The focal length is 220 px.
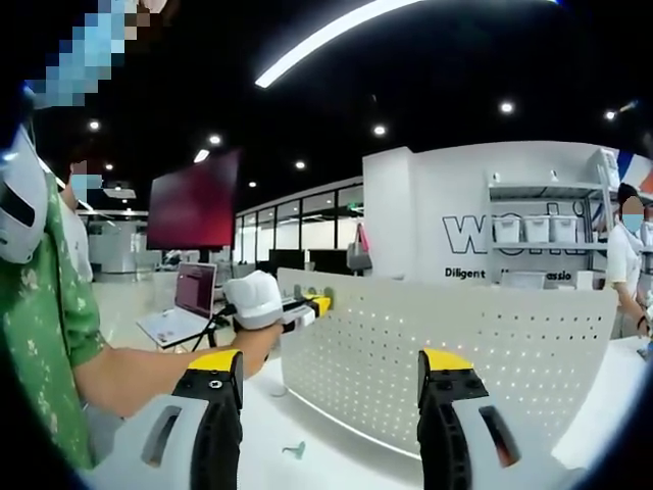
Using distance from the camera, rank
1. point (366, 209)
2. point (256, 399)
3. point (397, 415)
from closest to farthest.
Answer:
1. point (397, 415)
2. point (256, 399)
3. point (366, 209)

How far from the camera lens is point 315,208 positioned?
462.5 centimetres

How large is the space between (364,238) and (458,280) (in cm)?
133.5

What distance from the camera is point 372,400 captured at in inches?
13.63

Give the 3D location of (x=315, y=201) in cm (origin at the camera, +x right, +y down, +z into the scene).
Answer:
(-31.4, -112.0, 463.1)

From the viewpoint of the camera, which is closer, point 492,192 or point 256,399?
point 256,399

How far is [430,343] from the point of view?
0.282 meters

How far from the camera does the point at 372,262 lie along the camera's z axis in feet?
9.251

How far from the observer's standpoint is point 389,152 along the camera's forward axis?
8.661ft

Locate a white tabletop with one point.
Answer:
(337,459)

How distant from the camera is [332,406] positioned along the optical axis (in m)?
0.422

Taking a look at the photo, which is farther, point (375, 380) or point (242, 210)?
point (242, 210)

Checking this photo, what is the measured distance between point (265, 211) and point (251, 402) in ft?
19.180

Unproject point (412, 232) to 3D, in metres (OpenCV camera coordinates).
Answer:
(1.007, -0.250, 2.492)

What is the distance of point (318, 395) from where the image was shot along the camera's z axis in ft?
1.485

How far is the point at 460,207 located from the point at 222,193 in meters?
2.553

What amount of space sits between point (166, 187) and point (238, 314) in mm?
879

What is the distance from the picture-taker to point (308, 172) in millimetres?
4485
